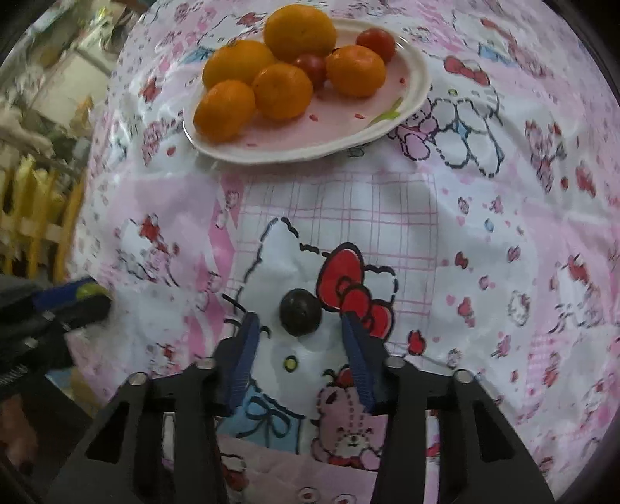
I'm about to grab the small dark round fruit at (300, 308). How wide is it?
2.2 centimetres
